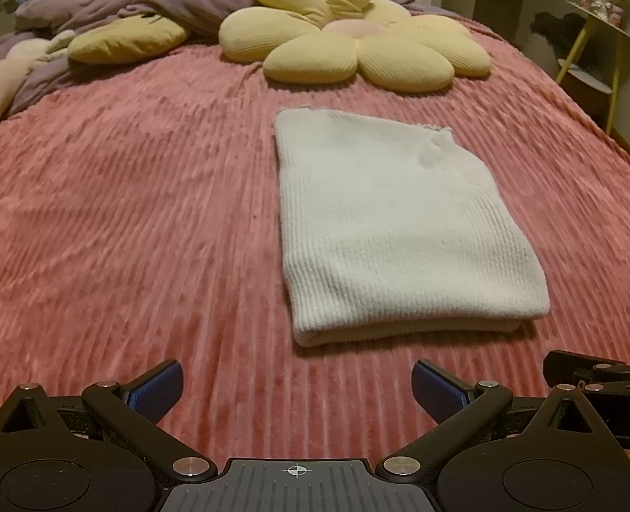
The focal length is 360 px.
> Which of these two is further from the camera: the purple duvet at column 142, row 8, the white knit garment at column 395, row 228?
The purple duvet is further away.
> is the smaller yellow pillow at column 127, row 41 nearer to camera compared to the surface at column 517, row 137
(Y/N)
N
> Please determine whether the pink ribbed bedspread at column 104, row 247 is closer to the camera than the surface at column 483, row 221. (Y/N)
N
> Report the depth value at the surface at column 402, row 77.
49.0cm or so.
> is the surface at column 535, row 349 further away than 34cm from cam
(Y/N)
N
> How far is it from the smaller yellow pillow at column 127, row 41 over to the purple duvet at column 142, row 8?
Estimated: 15.6cm.
